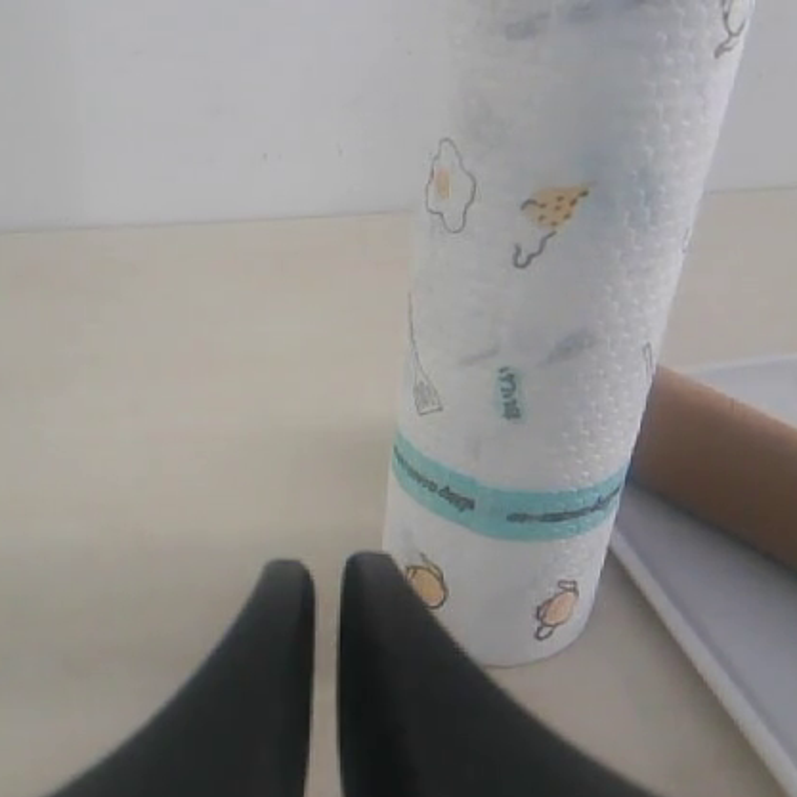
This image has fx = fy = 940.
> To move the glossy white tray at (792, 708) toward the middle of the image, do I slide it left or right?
Left.
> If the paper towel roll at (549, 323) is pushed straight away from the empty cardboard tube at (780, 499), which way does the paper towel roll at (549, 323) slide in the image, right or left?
Left.
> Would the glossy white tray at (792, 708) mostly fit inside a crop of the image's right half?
Yes.
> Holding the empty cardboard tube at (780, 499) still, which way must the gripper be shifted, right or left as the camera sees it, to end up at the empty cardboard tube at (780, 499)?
Right.
